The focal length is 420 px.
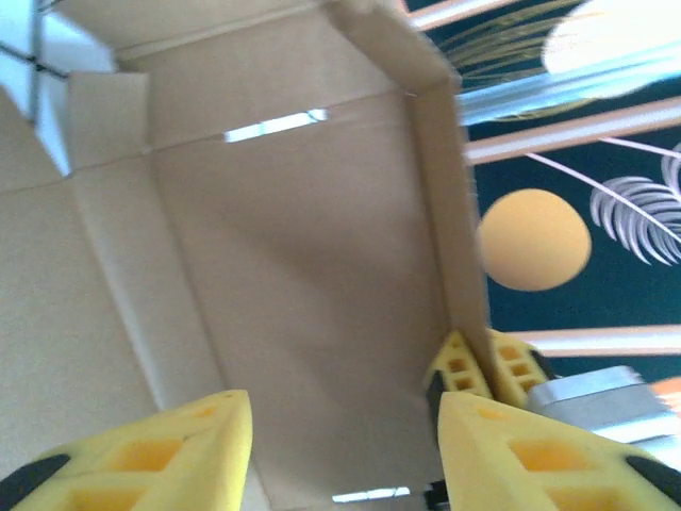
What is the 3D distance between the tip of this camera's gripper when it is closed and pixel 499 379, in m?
0.155

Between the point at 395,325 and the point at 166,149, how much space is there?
0.184 metres

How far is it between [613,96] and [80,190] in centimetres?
79.2

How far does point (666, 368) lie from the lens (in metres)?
0.629

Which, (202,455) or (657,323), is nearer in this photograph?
(202,455)

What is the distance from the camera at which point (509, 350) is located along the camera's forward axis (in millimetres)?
233

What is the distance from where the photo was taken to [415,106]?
0.231 metres

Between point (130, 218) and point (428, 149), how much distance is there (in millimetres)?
180

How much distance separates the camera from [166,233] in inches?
10.86

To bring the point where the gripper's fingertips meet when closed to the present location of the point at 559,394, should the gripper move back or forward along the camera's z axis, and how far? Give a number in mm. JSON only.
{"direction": "forward", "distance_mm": 56}

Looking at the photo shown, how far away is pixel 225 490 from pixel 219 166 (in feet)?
0.708

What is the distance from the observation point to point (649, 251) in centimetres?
65.3

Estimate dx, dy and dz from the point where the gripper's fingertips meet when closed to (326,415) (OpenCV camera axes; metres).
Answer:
(-0.010, 0.081, 0.214)

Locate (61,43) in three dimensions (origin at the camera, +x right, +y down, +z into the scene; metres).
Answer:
(-0.149, -0.115, 0.223)

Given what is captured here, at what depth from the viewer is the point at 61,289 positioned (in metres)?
0.210

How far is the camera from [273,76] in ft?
0.785

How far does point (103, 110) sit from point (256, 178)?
96 mm

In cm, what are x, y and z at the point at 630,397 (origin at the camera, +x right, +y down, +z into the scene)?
(10.0, 4.8, 14.3)

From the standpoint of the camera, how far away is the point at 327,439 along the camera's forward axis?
31.4 cm

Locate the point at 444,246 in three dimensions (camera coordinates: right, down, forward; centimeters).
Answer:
(6.2, -0.7, 24.9)

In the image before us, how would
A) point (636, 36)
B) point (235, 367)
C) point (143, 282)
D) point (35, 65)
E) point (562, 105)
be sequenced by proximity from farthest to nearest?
point (562, 105)
point (636, 36)
point (235, 367)
point (143, 282)
point (35, 65)

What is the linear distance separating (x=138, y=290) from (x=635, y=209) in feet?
2.399

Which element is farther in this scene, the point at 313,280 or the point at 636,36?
the point at 636,36

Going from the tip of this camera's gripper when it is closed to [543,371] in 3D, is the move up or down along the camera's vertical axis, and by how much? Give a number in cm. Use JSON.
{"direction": "down", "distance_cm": 2.4}

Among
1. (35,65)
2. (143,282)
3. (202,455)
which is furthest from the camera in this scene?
(143,282)

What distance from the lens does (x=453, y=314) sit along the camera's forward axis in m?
0.264

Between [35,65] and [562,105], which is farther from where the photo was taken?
[562,105]
